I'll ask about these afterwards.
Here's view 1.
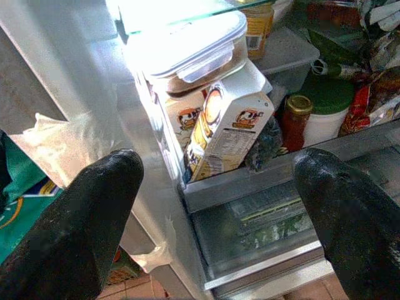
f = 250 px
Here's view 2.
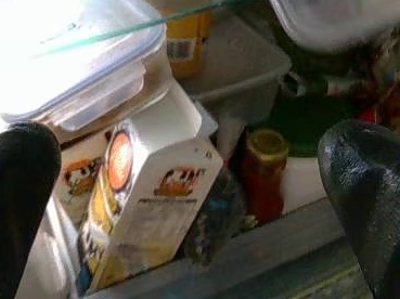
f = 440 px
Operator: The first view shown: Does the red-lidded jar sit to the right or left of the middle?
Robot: Right.
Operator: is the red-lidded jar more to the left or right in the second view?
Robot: Right.
